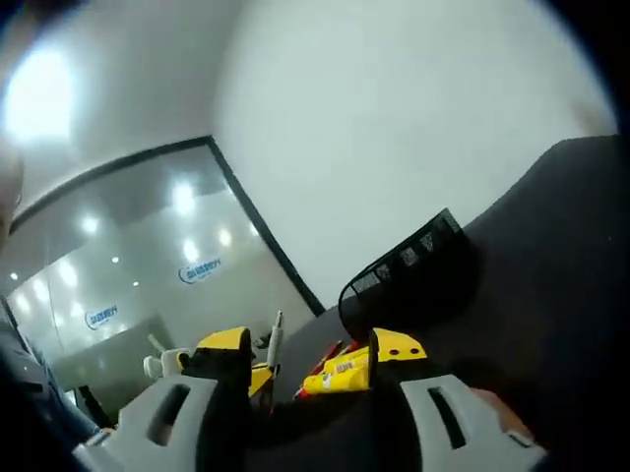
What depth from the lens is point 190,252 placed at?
0.981 m

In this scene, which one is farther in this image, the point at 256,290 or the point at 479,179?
the point at 256,290

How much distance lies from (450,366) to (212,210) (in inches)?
51.30

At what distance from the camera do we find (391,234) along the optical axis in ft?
2.192

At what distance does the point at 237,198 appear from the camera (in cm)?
129.7

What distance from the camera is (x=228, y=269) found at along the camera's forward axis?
103.6cm

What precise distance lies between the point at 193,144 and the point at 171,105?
40.0 cm

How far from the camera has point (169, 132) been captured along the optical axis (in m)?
1.180

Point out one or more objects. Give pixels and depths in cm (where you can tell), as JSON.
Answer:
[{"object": "holder", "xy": [413, 276]}, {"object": "held pen", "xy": [276, 338], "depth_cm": 16.9}, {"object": "glue stick", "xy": [342, 377], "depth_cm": 18.8}]

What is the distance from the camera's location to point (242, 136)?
1.117m

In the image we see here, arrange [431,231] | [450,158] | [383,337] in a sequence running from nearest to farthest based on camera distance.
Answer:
1. [383,337]
2. [431,231]
3. [450,158]

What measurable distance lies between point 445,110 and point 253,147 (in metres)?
0.977

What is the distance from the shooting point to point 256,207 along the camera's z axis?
1254mm

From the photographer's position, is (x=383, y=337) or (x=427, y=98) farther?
(x=427, y=98)

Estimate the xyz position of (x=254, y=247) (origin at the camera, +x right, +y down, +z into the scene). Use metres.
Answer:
(-0.339, 0.072, 1.173)

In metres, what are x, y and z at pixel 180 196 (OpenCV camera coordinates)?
(-0.838, -0.246, 1.113)

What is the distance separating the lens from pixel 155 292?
0.786 meters

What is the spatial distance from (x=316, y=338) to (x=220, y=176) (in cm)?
124.3
